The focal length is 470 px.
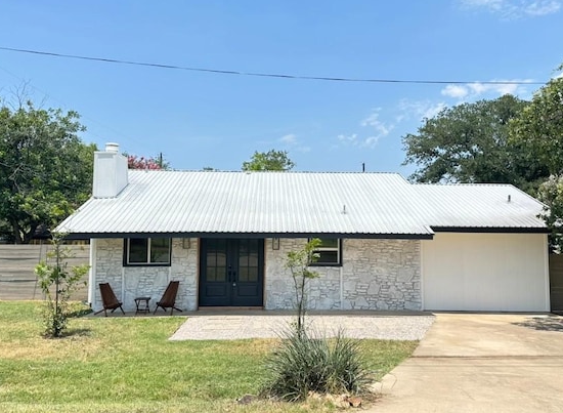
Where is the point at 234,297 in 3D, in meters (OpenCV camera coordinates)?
(-1.31, 2.57, 13.39)

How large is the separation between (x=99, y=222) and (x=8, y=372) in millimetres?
5962

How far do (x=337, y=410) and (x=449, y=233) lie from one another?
30.0ft

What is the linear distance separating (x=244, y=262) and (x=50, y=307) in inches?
202

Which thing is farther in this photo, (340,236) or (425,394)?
(340,236)

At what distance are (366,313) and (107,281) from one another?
7.14 metres

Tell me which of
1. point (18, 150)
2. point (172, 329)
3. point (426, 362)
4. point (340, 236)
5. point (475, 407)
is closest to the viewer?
point (475, 407)

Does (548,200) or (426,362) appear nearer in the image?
(426,362)

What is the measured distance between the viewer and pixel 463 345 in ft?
29.4

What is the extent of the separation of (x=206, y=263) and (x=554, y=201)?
372 inches

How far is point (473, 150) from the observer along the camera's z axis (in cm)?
2943

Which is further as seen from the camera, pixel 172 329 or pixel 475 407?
pixel 172 329

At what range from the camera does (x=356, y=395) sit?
226 inches

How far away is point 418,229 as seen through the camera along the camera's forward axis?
12.5m

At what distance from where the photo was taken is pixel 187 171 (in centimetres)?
1782

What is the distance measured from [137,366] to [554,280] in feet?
38.8

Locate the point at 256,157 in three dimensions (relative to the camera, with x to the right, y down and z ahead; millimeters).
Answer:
(-1972, -3889, 37159)

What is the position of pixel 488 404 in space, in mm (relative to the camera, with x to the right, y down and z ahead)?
(2467, 2350, 5566)

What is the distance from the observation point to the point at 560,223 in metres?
12.6

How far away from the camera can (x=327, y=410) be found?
533 cm

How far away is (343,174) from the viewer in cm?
1802

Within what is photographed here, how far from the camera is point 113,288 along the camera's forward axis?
13.1 metres

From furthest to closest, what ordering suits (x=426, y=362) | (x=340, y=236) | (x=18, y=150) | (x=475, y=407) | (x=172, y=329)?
(x=18, y=150) > (x=340, y=236) > (x=172, y=329) > (x=426, y=362) > (x=475, y=407)
